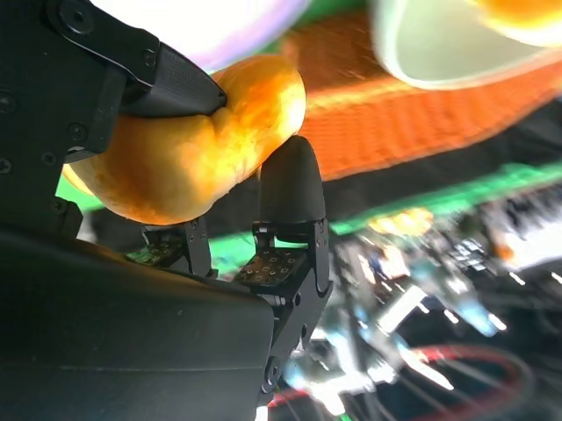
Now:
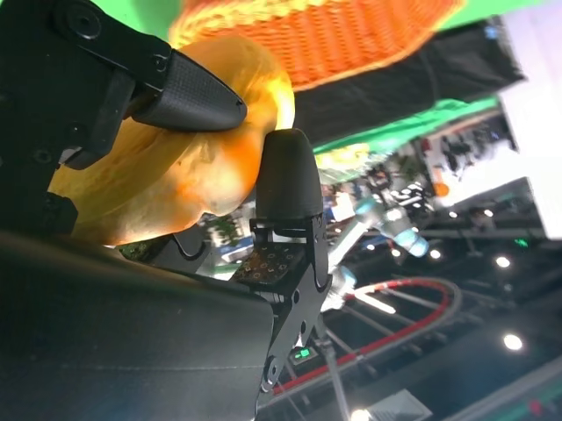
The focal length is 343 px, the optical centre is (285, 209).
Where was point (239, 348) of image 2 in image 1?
moved
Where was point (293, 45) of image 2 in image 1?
[368, 126]
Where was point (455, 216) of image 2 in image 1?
[523, 283]
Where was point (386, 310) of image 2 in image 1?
[444, 386]
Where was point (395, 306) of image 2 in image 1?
[453, 381]
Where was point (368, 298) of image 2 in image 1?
[423, 369]
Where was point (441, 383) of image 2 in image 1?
out of view
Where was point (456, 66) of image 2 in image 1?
[529, 133]
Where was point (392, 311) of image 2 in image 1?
[451, 387]
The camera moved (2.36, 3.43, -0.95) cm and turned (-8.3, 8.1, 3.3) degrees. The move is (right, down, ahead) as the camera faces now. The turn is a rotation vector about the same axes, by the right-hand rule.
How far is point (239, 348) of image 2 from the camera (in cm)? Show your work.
Match in image 1: it moved, so can't triangulate
Depth by eye: about 7.5 cm
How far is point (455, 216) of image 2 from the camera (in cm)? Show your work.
Match in image 1: (523, 283)
Lens distortion: small
Corrected for the turn = (523, 283) rotated by (8.3, -8.1, -3.3) degrees = (456, 217)
Shift in x = 456 - 455 = 1 px, too small to triangulate
Depth by eye: about 499.0 cm
